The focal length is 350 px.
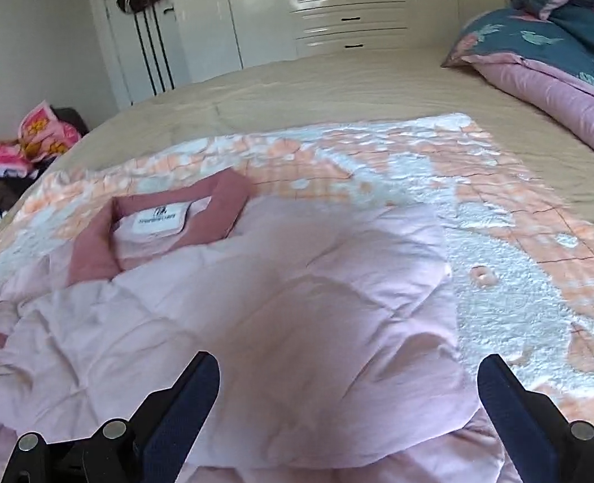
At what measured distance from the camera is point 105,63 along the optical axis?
2638 millimetres

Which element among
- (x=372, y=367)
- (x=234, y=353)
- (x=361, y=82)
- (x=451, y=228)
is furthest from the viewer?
(x=361, y=82)

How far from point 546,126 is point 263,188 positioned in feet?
1.74

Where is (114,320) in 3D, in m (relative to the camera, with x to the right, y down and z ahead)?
(-0.136, 0.054, 0.226)

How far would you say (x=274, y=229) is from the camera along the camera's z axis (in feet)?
0.85

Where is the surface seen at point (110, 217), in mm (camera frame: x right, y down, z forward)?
(-239, -33, 397)

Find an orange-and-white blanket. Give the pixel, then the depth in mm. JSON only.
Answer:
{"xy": [520, 261], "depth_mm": 256}

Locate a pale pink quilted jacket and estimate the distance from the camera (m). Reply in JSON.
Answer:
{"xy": [267, 345], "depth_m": 0.188}

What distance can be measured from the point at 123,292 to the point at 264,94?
818mm

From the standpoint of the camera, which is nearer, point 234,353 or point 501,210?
point 234,353

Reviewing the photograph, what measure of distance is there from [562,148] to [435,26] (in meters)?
2.17

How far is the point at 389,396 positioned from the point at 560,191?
35.9 centimetres

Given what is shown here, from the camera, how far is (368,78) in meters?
0.91

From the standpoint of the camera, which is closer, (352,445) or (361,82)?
(352,445)

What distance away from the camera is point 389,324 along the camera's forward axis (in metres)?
0.18

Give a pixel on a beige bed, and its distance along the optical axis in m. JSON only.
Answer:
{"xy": [351, 80], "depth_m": 0.906}

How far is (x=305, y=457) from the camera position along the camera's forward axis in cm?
14.2

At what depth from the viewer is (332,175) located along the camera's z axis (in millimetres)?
432

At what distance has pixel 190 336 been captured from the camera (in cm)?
20.3

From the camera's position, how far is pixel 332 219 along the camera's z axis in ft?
0.86
